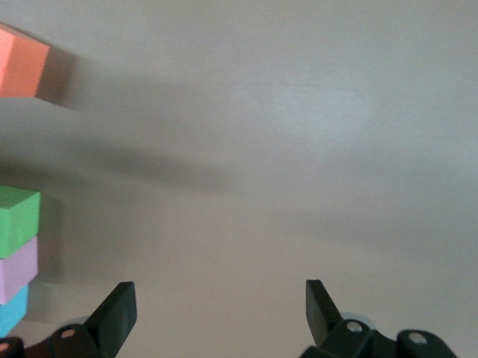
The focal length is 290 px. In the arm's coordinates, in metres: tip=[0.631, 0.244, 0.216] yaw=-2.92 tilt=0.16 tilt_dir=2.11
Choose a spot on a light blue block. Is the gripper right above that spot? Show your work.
Light blue block: pixel (13, 311)
Where the gripper would land: (221, 182)
Gap right in the image: about -0.273 m
Gap up in the image: about -0.155 m
Image right, in the arm's axes = (cos(yaw), sin(yaw)) = (cos(-2.92), sin(-2.92)) = (-0.976, -0.220)
Image up, in the arm's axes = (-sin(yaw), cos(yaw)) = (0.220, -0.976)
Move = gap right * image right + gap up * image up = -0.273 * (-0.976, -0.220) + (-0.155) * (0.220, -0.976) = (0.232, 0.211) m
New position = tip + move = (0.631, 0.244) + (0.232, 0.211) = (0.863, 0.455) m
Distance to move = sqrt(0.232^2 + 0.211^2) = 0.314 m
Lined up (within 0.02 m)? 0.314 >= 0.02, so no
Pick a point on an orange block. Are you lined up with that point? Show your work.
Orange block: pixel (24, 56)
Where the gripper would land: (221, 182)
Gap right in the image: about -0.189 m
Gap up in the image: about 0.147 m
Image right, in the arm's axes = (cos(yaw), sin(yaw)) = (cos(-2.92), sin(-2.92)) = (-0.976, -0.220)
Image up, in the arm's axes = (-sin(yaw), cos(yaw)) = (0.220, -0.976)
Move = gap right * image right + gap up * image up = -0.189 * (-0.976, -0.220) + 0.147 * (0.220, -0.976) = (0.217, -0.102) m
New position = tip + move = (0.631, 0.244) + (0.217, -0.102) = (0.848, 0.142) m
Distance to move = sqrt(0.217^2 + (-0.102)^2) = 0.240 m
Lined up (within 0.02 m)? 0.240 >= 0.02, so no
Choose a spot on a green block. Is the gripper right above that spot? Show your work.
Green block: pixel (19, 203)
Where the gripper would land: (221, 182)
Gap right in the image: about -0.228 m
Gap up in the image: about -0.005 m
Image right, in the arm's axes = (cos(yaw), sin(yaw)) = (cos(-2.92), sin(-2.92)) = (-0.976, -0.220)
Image up, in the arm's axes = (-sin(yaw), cos(yaw)) = (0.220, -0.976)
Move = gap right * image right + gap up * image up = -0.228 * (-0.976, -0.220) + (-0.005) * (0.220, -0.976) = (0.221, 0.055) m
New position = tip + move = (0.631, 0.244) + (0.221, 0.055) = (0.852, 0.299) m
Distance to move = sqrt(0.221^2 + 0.055^2) = 0.228 m
Lined up (within 0.02 m)? 0.228 >= 0.02, so no
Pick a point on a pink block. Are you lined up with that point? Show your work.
Pink block: pixel (19, 268)
Where the gripper would land: (221, 182)
Gap right in the image: about -0.247 m
Gap up in the image: about -0.089 m
Image right, in the arm's axes = (cos(yaw), sin(yaw)) = (cos(-2.92), sin(-2.92)) = (-0.976, -0.220)
Image up, in the arm's axes = (-sin(yaw), cos(yaw)) = (0.220, -0.976)
Move = gap right * image right + gap up * image up = -0.247 * (-0.976, -0.220) + (-0.089) * (0.220, -0.976) = (0.221, 0.141) m
New position = tip + move = (0.631, 0.244) + (0.221, 0.141) = (0.852, 0.385) m
Distance to move = sqrt(0.221^2 + 0.141^2) = 0.262 m
Lined up (within 0.02 m)? 0.262 >= 0.02, so no
